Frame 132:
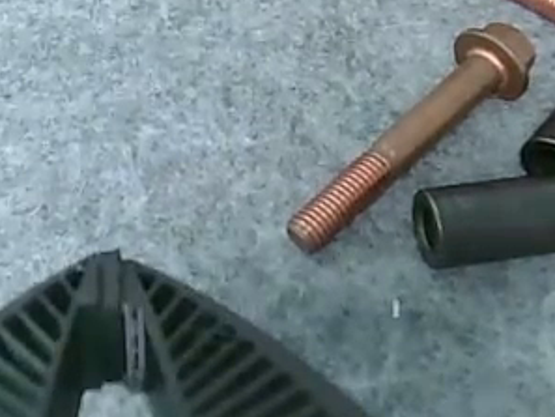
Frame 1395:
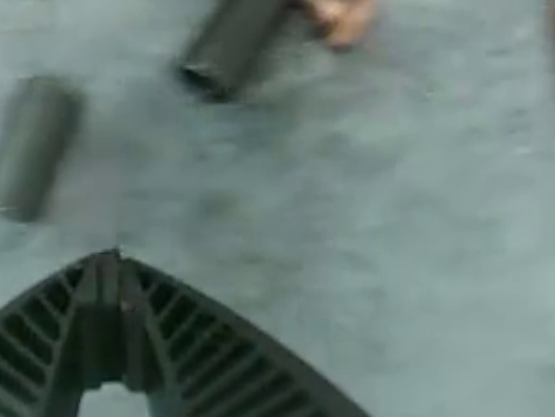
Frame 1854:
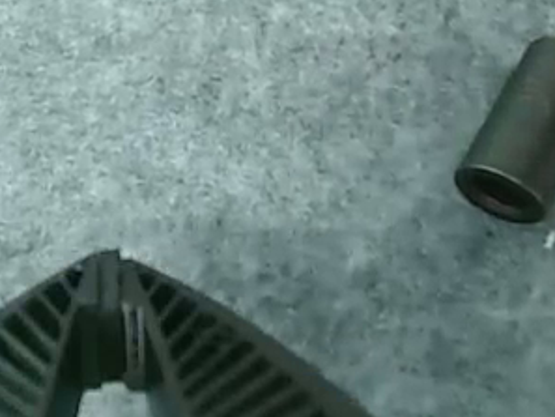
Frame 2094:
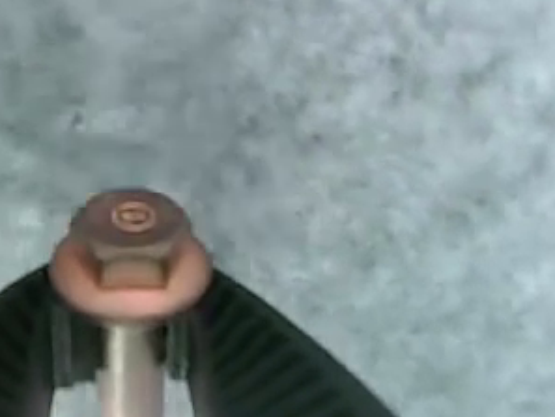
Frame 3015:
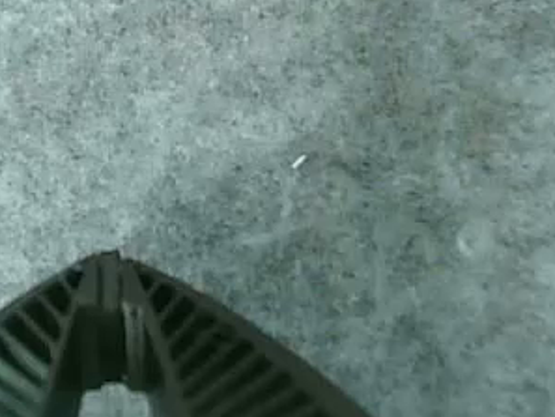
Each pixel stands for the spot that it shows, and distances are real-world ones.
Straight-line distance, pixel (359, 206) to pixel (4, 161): 7.6 centimetres.
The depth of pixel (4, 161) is 17.6 centimetres.
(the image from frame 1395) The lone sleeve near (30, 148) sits 20.3 centimetres from the camera.
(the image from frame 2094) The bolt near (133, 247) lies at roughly 10.9 centimetres from the camera.
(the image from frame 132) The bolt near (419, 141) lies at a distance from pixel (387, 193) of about 1.4 centimetres.
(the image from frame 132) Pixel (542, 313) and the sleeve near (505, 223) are 2.3 centimetres apart.
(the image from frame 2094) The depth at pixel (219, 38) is 12.2 centimetres.
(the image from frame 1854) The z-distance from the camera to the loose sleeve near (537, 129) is 16.4 centimetres.
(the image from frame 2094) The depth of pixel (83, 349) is 11.4 centimetres.
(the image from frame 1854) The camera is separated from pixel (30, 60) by 17.9 centimetres.
